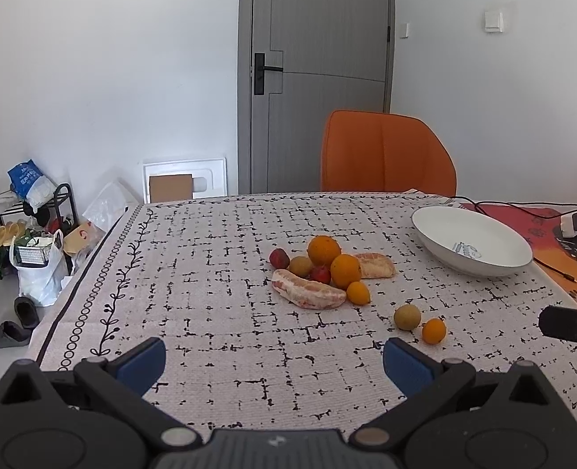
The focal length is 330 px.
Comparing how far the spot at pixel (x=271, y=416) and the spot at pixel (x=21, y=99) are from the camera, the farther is the spot at pixel (x=21, y=99).
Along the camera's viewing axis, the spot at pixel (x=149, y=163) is 1.69 m out.
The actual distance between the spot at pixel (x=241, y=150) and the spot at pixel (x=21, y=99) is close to 1.39 m.
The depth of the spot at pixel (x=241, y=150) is 1.77 m.
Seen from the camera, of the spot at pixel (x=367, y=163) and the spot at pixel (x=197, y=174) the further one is the spot at pixel (x=197, y=174).
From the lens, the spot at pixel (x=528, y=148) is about 0.90 m away.
